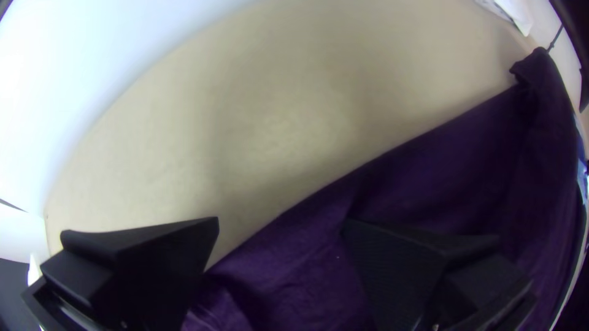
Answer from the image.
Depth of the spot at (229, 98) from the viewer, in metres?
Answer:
0.153 m
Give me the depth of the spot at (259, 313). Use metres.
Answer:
0.099 m
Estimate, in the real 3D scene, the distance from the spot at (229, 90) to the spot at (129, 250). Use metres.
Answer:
0.140 m
